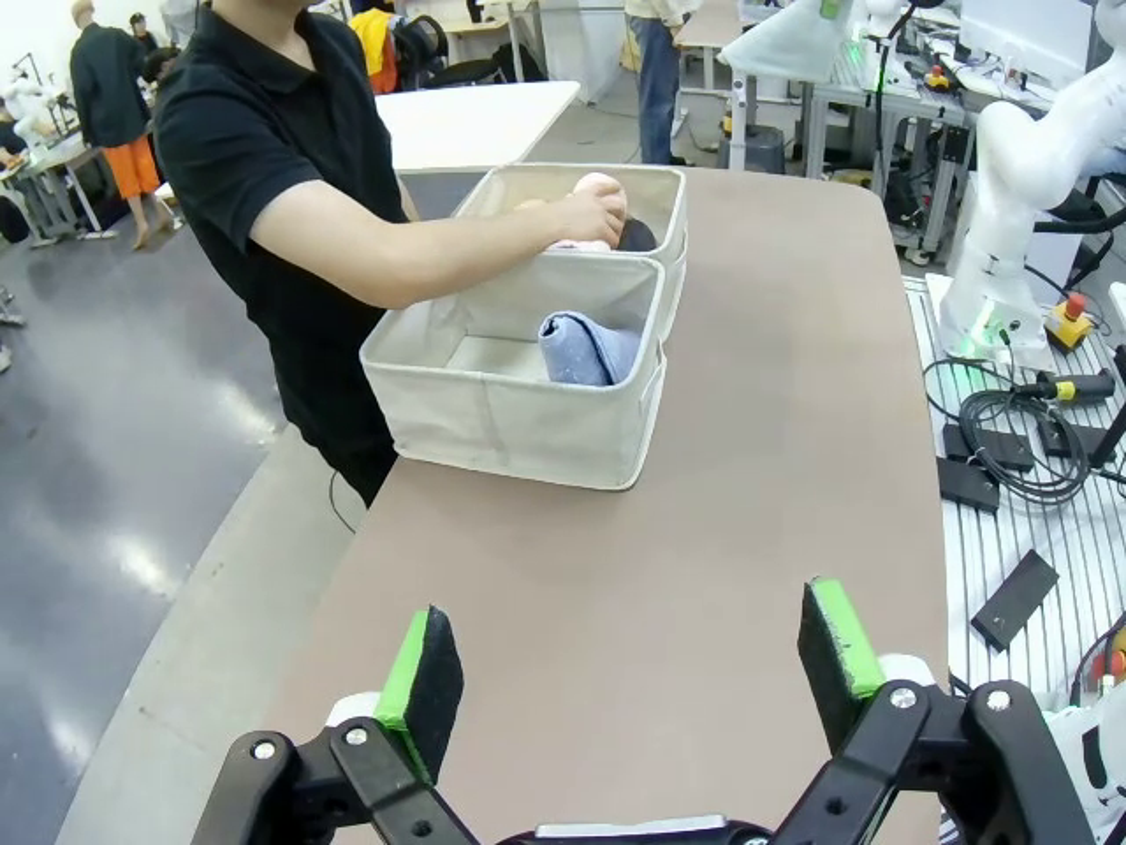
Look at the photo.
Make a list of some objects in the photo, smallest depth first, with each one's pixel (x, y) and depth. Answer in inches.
- blue rolled cloth: [576, 349], 21.8 in
- white fabric storage bin: [460, 381], 22.9 in
- white table: [1084, 539], 26.3 in
- white fabric storage bin: [657, 196], 33.5 in
- white table: [465, 129], 55.9 in
- white table: [984, 80], 70.3 in
- white table: [847, 87], 77.6 in
- white table: [44, 182], 129.5 in
- white table: [456, 30], 137.5 in
- black backpack: [504, 55], 143.8 in

